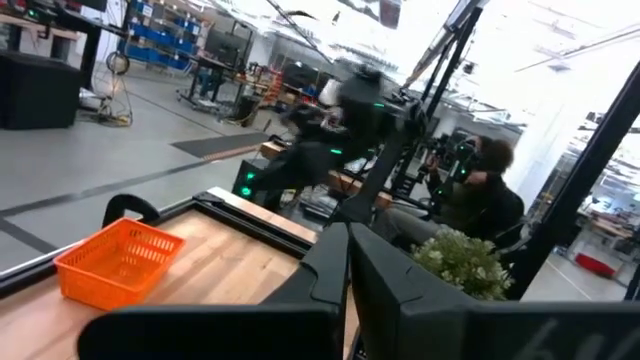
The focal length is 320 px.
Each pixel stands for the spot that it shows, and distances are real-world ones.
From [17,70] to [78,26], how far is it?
41.92 inches

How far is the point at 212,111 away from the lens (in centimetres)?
561.3

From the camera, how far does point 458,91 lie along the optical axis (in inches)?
182.86

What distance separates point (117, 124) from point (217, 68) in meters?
2.144

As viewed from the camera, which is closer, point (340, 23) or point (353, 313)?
point (353, 313)

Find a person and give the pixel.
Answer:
(478, 195)

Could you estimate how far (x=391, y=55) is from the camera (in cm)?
486.8

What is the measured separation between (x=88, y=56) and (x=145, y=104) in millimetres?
1256

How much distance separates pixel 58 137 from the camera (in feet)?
9.260

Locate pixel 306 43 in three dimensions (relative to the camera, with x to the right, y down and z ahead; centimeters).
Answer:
(-24.1, -215.9, 501.2)

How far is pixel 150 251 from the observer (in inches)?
21.43

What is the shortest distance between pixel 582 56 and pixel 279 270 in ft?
15.629

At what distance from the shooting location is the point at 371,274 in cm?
7.6

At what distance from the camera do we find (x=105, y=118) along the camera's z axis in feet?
11.808

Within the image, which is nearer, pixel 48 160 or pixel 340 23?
pixel 48 160

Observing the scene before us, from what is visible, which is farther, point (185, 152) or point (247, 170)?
point (185, 152)

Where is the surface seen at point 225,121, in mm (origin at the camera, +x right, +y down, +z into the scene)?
(-1625, -1028, 5446)

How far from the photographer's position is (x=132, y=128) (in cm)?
369.9
